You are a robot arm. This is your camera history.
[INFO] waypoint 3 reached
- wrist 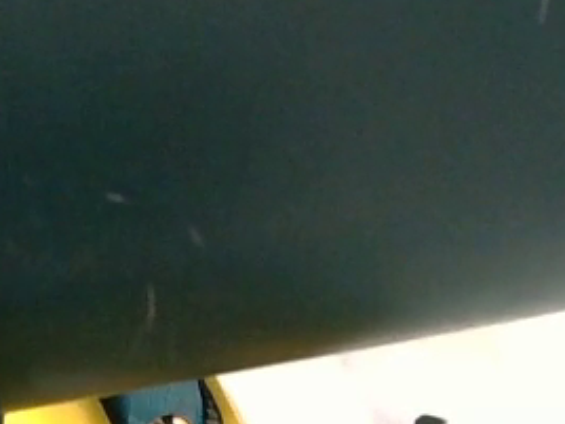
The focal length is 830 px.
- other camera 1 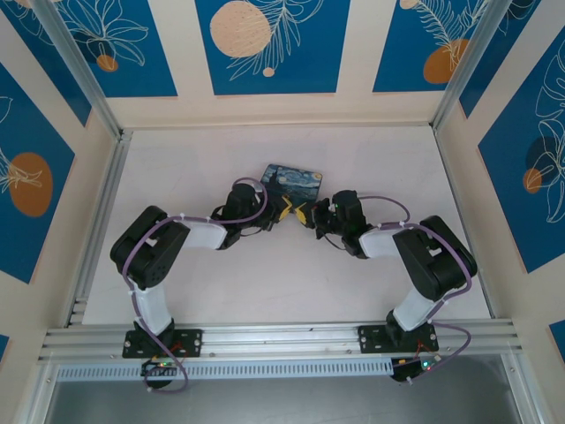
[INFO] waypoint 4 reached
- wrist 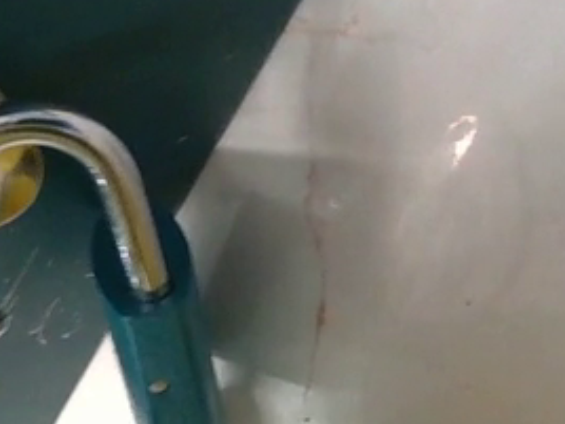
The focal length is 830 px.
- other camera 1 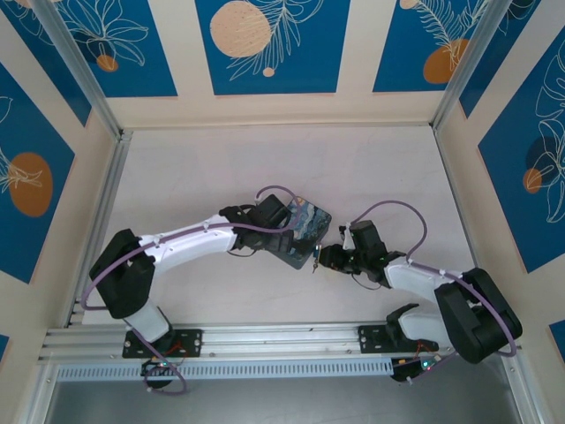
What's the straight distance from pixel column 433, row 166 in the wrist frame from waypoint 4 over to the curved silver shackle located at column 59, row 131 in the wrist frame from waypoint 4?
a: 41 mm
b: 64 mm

a

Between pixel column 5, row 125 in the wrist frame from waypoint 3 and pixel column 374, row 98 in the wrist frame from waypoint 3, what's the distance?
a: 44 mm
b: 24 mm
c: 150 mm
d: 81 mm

b

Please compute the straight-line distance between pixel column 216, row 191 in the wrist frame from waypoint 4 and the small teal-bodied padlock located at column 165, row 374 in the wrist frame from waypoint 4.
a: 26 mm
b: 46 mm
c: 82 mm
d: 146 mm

a

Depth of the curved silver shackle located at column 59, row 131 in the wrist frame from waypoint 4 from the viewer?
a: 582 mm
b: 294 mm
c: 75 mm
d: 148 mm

c

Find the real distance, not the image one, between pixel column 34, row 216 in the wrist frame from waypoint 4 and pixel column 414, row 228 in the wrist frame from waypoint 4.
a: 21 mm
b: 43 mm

b

